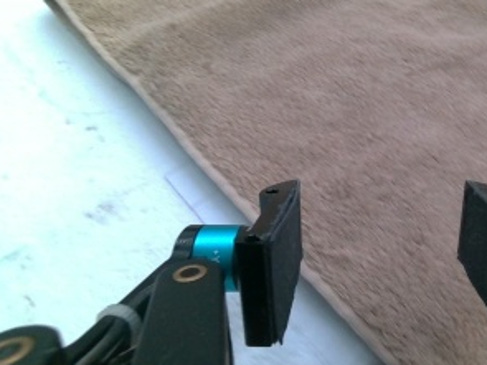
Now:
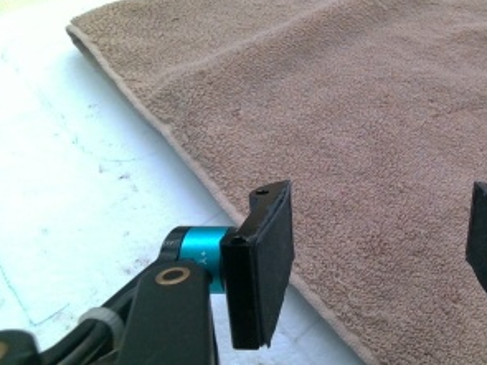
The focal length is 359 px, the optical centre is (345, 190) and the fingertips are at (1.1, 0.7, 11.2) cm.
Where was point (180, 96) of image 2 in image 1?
[150, 48]
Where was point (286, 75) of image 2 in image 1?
[260, 33]
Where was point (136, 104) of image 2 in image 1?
[105, 57]
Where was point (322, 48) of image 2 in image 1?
[299, 10]
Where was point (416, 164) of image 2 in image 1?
[387, 116]
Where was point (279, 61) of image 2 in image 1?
[254, 20]
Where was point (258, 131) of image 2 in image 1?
[229, 84]
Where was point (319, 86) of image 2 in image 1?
[293, 45]
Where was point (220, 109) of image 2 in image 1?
[190, 62]
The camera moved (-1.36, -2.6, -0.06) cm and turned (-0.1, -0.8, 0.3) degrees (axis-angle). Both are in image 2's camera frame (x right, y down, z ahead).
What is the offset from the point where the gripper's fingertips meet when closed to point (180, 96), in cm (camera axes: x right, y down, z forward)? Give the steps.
Match in image 1: (150, 48)
Lens distortion: small
Without the rotation = (150, 48) rotated by (0.1, 0.8, -0.3) degrees = (156, 49)
Parallax in y = 49 - 96 = -47 px
Pixels from centre = 49 - 190 = -141 px
Depth = (focal length * move down - pixels from centre * move ahead) / parallax = (359 * (-2.6) - (-141) * (-0.06)) / (-47) = (-933.4 - 8.46) / (-47) = -941.86 / (-47) = 20.0 cm
Right of the camera = (x - centre x) * depth / focal length = (180 - 345) * 20.0 / 359 = -9.2 cm
Down from the camera = (y - centre y) * depth / focal length = (96 - 190) * 20.0 / 359 = -5.2 cm
Offset = (right, down, depth) - fingertips = (-9.2, -5.2, 20.0) - (1.1, 0.7, 11.2) = (-10.3, -5.9, 8.8) cm
Is that point where the fingertips would close? no
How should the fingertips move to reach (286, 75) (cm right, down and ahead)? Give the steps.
Match in image 1: (260, 33)
Lens distortion: small
Without the rotation = (260, 33) rotated by (0.1, 0.8, -0.3) degrees = (264, 33)
Parallax in y = 33 - 75 = -42 px
Pixels from centre = 33 - 190 = -157 px
Depth = (focal length * move down - pixels from centre * move ahead) / parallax = (359 * (-2.6) - (-157) * (-0.06)) / (-42) = (-933.4 - 9.42) / (-42) = -942.82 / (-42) = 22.4 cm
Right of the camera = (x - centre x) * depth / focal length = (286 - 345) * 22.4 / 359 = -3.7 cm
Down from the camera = (y - centre y) * depth / focal length = (75 - 190) * 22.4 / 359 = -7.2 cm
Offset = (right, down, depth) - fingertips = (-3.7, -7.2, 22.4) - (1.1, 0.7, 11.2) = (-4.8, -7.9, 11.2) cm
Is that point where the fingertips would close? no
